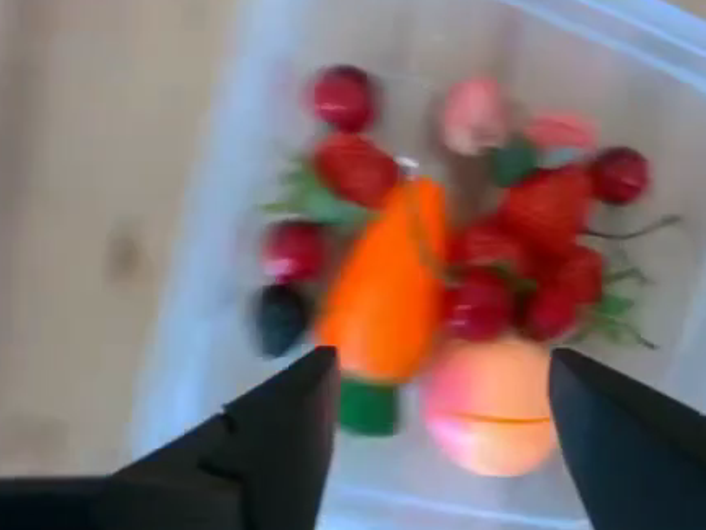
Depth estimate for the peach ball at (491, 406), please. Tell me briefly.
The peach ball at (491, 406) is at a depth of 16.8 cm.
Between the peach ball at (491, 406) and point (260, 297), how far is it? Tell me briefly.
The estimated distance from the peach ball at (491, 406) to point (260, 297) is 9.0 cm.
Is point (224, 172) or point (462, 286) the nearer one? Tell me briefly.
Between point (462, 286) and point (224, 172), the nearer to the camera turns out to be point (462, 286).
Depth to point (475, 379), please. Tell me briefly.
Point (475, 379) has a depth from the camera of 16.7 cm.
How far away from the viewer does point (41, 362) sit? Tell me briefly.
Seen from the camera, point (41, 362) lies at a depth of 19.9 cm.
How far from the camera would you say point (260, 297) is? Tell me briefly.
Point (260, 297) appears at a camera distance of 19.4 cm.
